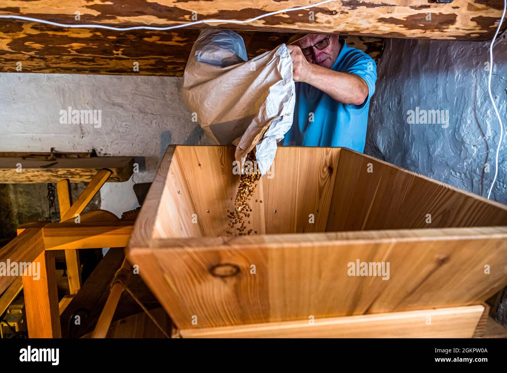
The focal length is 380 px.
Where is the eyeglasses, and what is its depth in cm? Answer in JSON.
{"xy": [317, 46], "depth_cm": 171.6}
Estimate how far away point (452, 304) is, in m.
0.84
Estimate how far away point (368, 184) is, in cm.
122.9
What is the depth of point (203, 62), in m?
1.28
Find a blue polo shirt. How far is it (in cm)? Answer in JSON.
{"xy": [331, 112], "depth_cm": 178.5}
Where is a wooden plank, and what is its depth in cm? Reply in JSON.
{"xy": [362, 325], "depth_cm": 82.8}
